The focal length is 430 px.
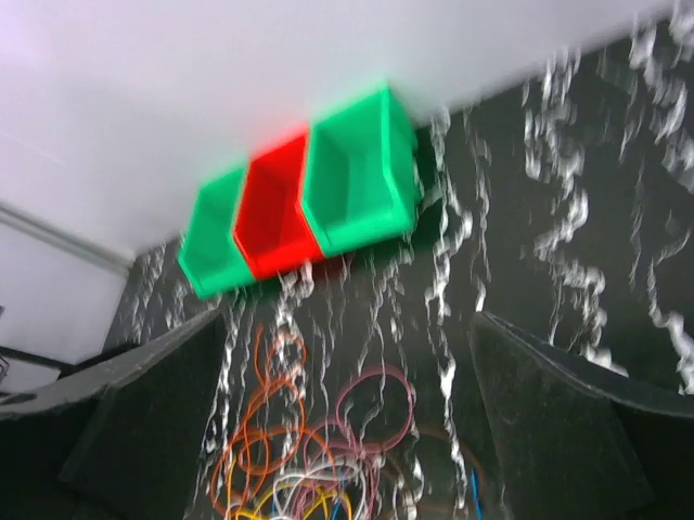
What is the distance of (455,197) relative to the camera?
0.475 meters

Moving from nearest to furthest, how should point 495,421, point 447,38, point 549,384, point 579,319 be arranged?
point 549,384 → point 495,421 → point 579,319 → point 447,38

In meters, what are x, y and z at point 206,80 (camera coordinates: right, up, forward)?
(-0.180, 0.229, 0.525)

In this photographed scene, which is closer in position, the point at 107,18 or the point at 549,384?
the point at 549,384

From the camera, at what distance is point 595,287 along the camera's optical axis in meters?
0.346

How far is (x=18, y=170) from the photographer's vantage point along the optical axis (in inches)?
27.35

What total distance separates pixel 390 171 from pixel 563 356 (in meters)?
0.364

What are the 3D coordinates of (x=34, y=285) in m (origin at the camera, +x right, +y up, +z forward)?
(-0.610, -0.040, 0.807)

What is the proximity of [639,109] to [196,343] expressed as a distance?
448mm

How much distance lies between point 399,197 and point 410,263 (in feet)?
0.246

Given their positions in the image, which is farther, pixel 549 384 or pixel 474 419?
pixel 474 419

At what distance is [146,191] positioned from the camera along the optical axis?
0.725 meters

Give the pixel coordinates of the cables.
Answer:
(315, 466)

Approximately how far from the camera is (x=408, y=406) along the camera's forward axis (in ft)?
1.298

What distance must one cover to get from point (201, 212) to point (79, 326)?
0.421 m

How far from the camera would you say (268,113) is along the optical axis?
565mm

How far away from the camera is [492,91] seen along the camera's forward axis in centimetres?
51.4

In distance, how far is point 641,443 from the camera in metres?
0.062
